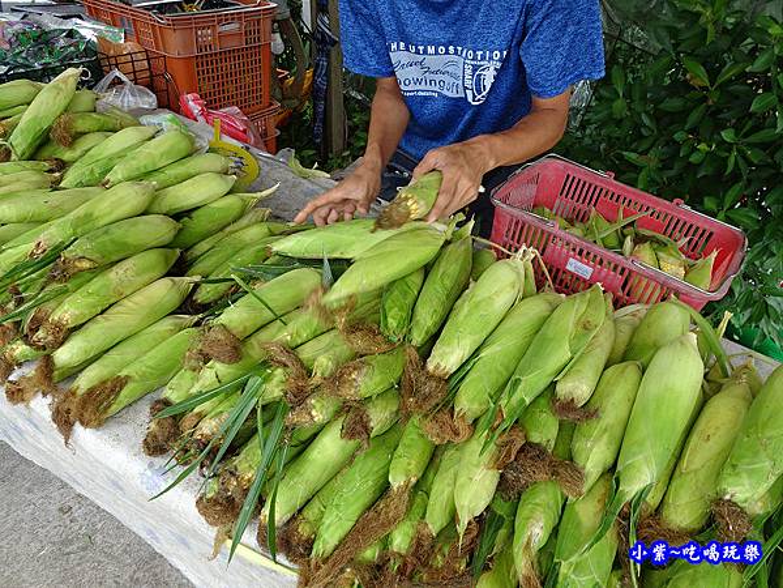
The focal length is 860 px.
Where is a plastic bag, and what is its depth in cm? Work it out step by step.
Pixel: (124, 93)
Edges: (95, 85), (157, 103)
Size in the image = √((157 − 95)² + (103 − 85)²) = 65 px
Physical size ≈ 15.4 cm
Depth = focal length × physical size / size in the image = 860 × 15.4 / 65 = 203.8 cm
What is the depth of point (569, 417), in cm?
101.7
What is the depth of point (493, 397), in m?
1.04
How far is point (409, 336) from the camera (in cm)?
110.4
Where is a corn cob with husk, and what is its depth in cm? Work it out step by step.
Pixel: (657, 422)
Edges: (597, 540), (690, 333)
Size in the image = √((690 − 597)² + (540 − 333)²) = 227 px
Physical size ≈ 26.2 cm
Depth = focal length × physical size / size in the image = 860 × 26.2 / 227 = 99.3 cm
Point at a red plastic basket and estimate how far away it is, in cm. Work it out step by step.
Pixel: (597, 260)
Edges: (492, 197), (737, 271)
Size in the image = √((737 − 492)² + (271 − 197)²) = 256 px
Physical size ≈ 41.2 cm
Depth = focal length × physical size / size in the image = 860 × 41.2 / 256 = 138.4 cm
